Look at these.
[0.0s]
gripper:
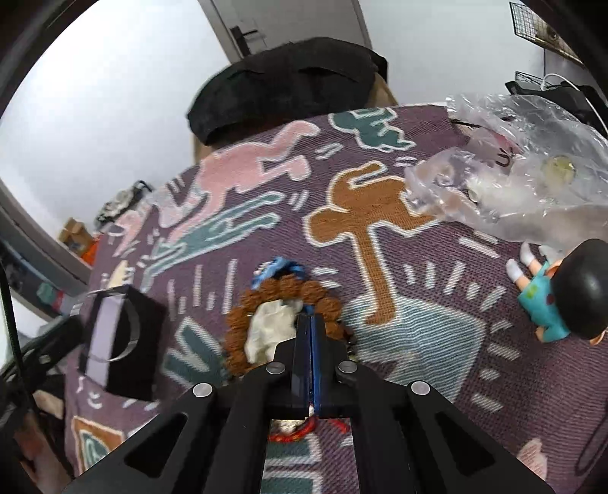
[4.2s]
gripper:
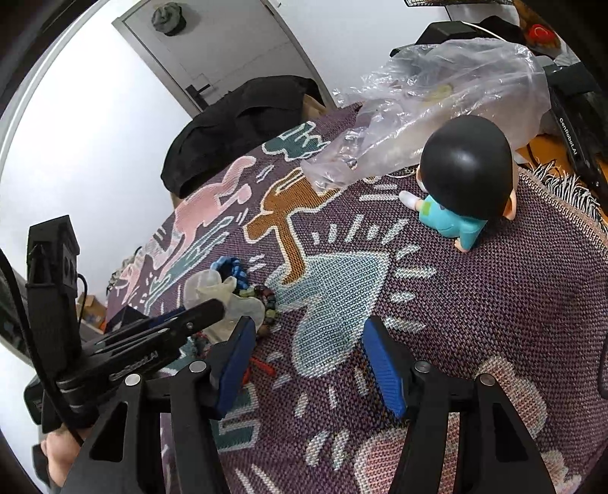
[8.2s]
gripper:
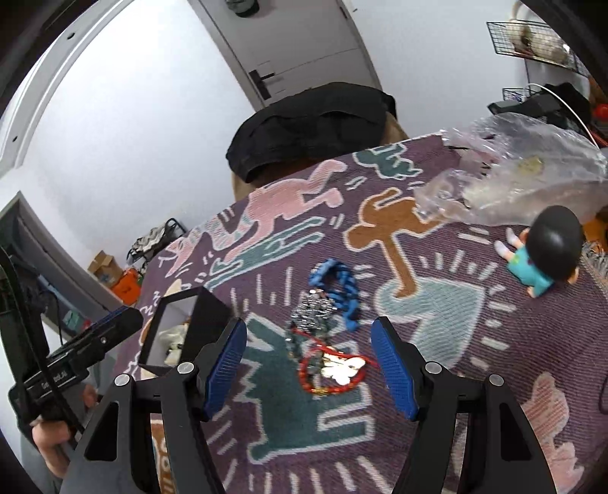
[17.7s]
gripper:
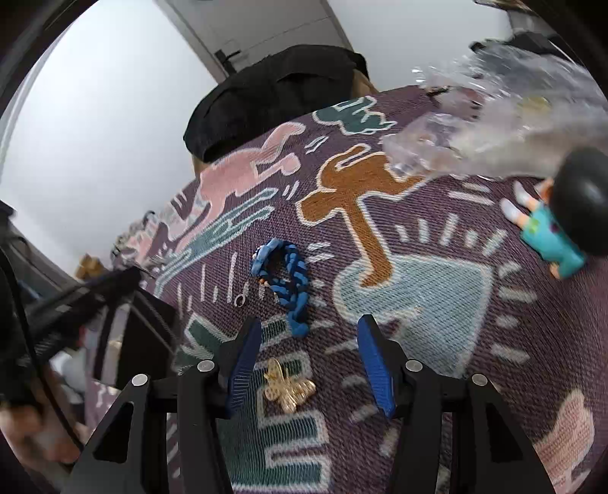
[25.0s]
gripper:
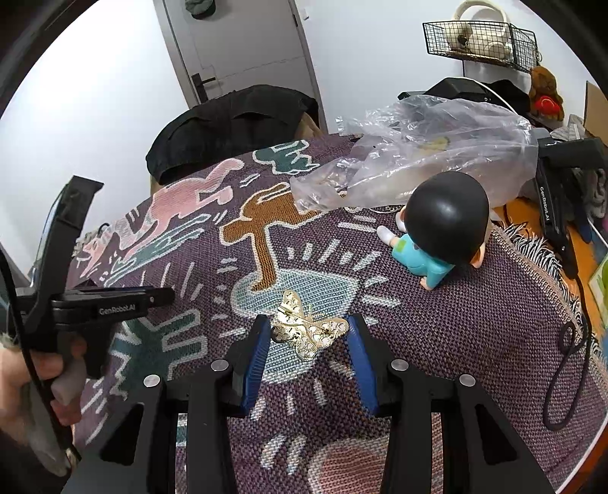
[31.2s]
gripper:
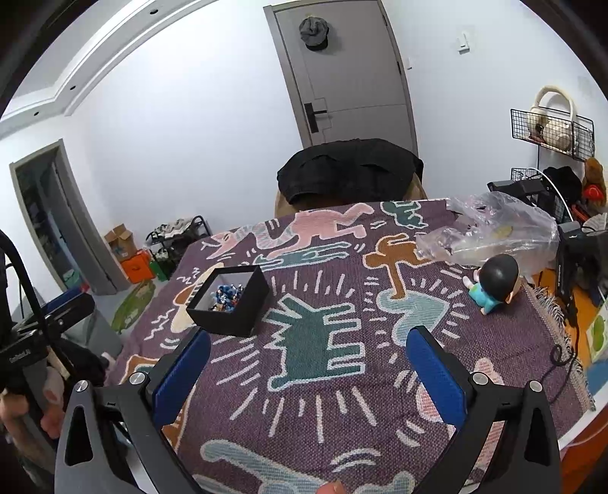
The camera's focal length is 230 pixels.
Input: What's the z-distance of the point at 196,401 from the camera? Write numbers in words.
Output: Twenty-six centimetres
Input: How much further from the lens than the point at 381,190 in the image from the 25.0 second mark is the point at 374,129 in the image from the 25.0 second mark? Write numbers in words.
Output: Seven centimetres
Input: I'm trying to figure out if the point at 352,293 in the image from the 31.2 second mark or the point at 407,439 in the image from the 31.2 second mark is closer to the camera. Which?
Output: The point at 407,439 in the image from the 31.2 second mark
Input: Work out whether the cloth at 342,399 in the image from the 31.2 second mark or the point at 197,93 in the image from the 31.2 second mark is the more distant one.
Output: The point at 197,93 in the image from the 31.2 second mark
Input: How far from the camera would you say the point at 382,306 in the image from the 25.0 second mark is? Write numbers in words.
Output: Seventeen centimetres
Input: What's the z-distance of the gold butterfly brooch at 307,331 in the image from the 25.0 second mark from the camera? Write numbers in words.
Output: Twelve centimetres
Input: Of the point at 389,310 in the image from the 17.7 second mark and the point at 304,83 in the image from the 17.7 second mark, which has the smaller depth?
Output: The point at 389,310 in the image from the 17.7 second mark
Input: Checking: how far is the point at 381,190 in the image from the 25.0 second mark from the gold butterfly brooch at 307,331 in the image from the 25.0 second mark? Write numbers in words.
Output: Thirteen centimetres
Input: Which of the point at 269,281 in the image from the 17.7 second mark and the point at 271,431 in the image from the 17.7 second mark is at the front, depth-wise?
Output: The point at 271,431 in the image from the 17.7 second mark
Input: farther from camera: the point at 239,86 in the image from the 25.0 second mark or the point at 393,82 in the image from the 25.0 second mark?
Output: The point at 239,86 in the image from the 25.0 second mark
